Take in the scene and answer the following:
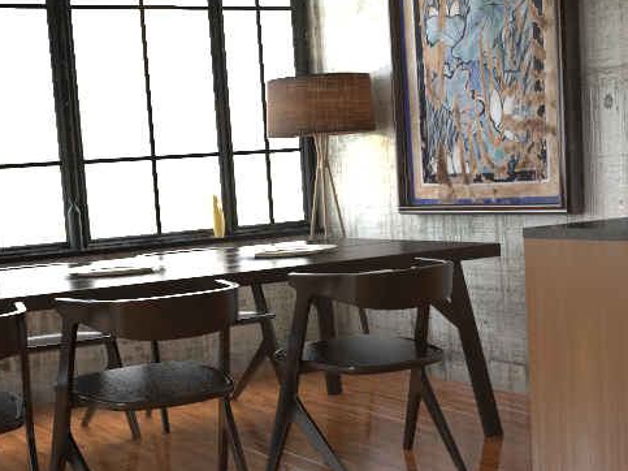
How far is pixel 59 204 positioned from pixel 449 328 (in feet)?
9.03

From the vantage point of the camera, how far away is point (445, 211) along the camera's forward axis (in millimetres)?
7319

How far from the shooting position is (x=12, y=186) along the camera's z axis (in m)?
7.64

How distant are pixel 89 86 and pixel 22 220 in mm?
1026

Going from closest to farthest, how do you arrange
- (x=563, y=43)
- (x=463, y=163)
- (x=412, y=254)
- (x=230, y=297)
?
1. (x=230, y=297)
2. (x=412, y=254)
3. (x=563, y=43)
4. (x=463, y=163)

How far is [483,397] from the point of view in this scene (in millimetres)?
5975

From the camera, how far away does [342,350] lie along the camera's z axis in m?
5.37

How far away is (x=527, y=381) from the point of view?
22.8 feet

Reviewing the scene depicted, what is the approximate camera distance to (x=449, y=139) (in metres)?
7.34

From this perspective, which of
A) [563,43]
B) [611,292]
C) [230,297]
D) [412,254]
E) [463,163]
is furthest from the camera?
[463,163]

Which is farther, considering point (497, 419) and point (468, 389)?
point (468, 389)

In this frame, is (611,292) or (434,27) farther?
(434,27)

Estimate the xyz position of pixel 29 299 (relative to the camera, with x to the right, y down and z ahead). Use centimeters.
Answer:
(-118, 27, 473)

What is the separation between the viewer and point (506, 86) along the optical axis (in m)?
6.83

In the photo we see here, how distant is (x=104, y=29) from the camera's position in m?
7.95

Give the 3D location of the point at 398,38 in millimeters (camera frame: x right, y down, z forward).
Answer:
(551, -1285, 7686)

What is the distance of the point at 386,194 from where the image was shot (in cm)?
810

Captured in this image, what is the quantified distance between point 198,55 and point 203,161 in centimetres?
76

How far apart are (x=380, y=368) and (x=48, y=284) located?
1.56 metres

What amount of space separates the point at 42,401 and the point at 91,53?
2.38 meters

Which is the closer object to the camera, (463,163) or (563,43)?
(563,43)

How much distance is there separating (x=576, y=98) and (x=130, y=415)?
3.03 m

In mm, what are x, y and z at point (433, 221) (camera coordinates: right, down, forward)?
(786, -86, 7647)
